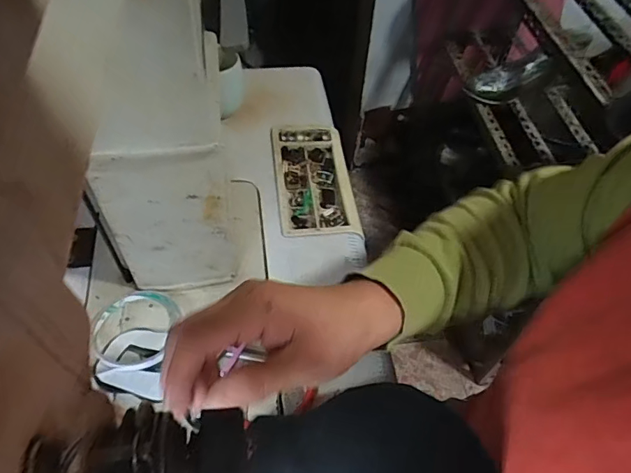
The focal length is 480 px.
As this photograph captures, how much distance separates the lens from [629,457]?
20.6cm

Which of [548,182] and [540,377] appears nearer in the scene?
[540,377]

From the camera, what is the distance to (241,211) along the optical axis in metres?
0.55

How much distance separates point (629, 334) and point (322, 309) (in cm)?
15.1

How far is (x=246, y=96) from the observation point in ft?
2.22

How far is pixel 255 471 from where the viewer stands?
0.992 feet

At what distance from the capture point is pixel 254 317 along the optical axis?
0.777ft

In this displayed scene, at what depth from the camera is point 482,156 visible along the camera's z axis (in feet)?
4.15

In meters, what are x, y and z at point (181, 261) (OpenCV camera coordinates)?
(-0.129, 0.024, 0.454)

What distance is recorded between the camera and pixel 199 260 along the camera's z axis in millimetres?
460

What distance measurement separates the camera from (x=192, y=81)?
0.30 m

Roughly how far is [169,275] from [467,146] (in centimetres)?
102.6

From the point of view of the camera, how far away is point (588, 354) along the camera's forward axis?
24.5cm

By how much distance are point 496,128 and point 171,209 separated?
0.85m

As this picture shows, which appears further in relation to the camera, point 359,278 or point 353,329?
point 359,278

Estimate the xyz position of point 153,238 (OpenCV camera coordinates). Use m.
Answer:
(-0.142, 0.002, 0.418)

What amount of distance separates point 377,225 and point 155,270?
1.14 metres

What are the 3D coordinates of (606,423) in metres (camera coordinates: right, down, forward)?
(0.132, 0.084, 0.215)

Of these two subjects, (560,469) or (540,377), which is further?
(540,377)

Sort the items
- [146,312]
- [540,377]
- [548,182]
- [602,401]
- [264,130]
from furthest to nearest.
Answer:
[264,130]
[146,312]
[548,182]
[540,377]
[602,401]

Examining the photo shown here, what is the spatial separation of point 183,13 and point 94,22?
2.18 inches

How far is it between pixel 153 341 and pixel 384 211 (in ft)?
3.85

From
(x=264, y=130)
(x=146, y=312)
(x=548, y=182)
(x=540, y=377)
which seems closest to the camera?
(x=540, y=377)
